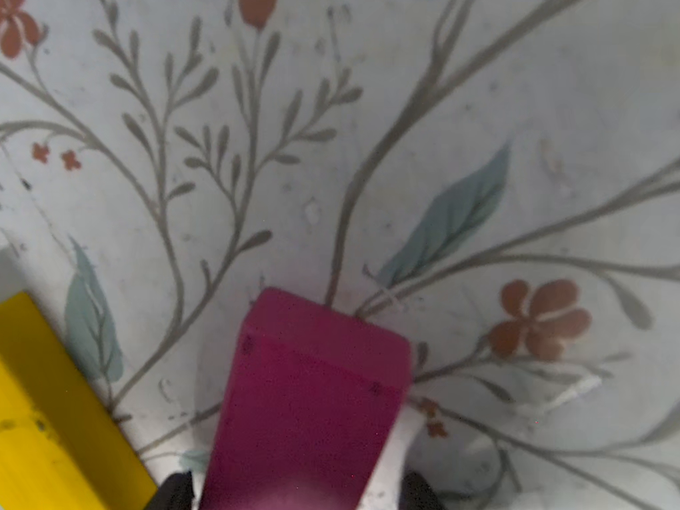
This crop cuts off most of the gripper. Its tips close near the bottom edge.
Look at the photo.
What's the spacing between the jaw tips and the yellow bar at x=19, y=428? Tell me briefly.
Answer: It measures 0.062 m.
